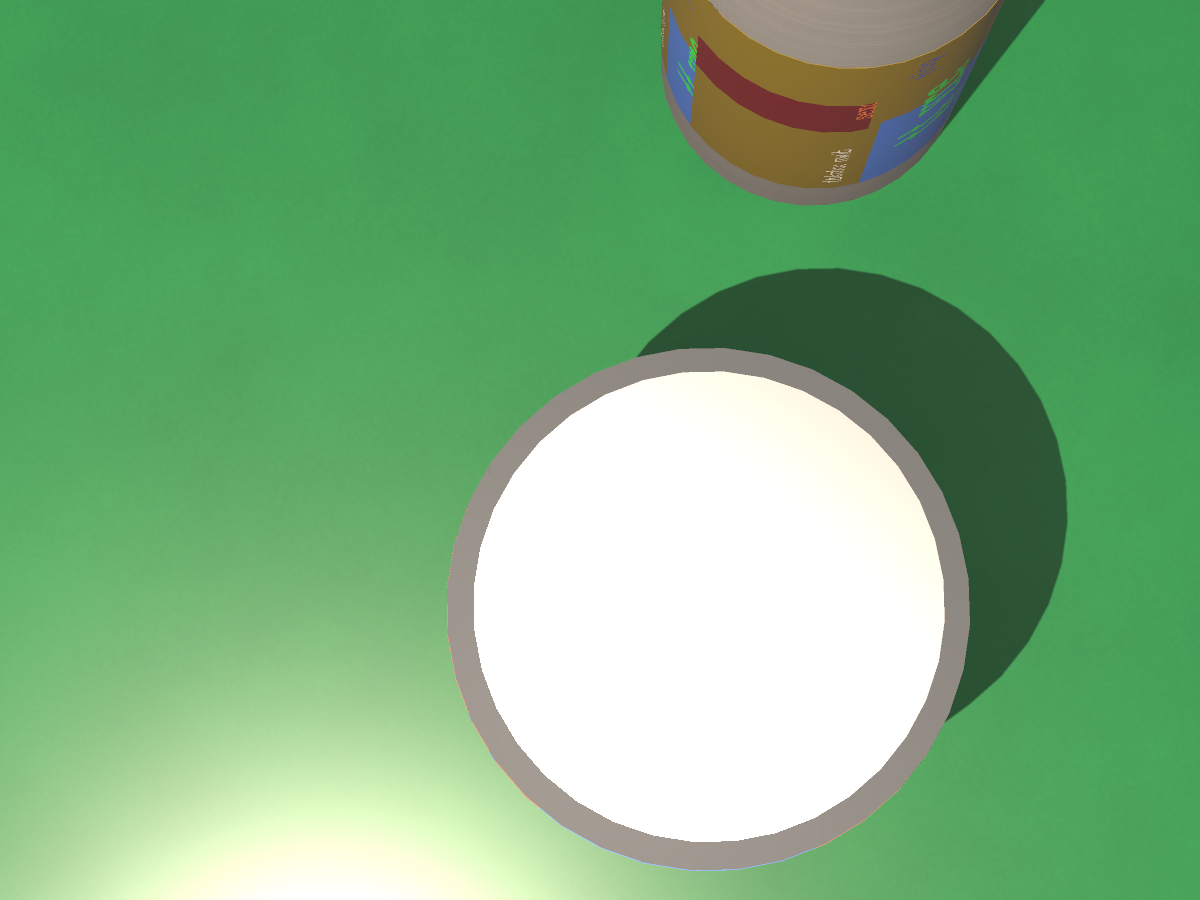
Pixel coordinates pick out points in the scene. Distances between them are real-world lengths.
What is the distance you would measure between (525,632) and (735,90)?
105 millimetres

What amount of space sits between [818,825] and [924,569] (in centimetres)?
3.9

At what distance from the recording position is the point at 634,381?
403 mm

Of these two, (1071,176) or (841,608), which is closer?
(841,608)

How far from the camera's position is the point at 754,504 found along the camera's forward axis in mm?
401

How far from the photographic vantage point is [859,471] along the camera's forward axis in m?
0.401

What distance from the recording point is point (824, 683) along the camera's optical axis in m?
0.398

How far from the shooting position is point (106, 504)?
512 millimetres

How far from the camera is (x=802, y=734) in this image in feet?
1.302

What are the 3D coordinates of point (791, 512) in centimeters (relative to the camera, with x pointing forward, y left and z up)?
(40.1, -2.7, -0.9)

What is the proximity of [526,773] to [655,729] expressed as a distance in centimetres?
1.9

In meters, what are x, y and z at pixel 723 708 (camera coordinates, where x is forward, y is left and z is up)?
(0.397, -0.017, -0.036)

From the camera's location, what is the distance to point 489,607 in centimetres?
39.9

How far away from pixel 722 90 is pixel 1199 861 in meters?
0.162

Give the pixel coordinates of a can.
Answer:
(708, 609)

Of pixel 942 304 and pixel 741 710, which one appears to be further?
pixel 942 304

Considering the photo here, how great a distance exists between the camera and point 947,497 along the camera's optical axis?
1.677ft
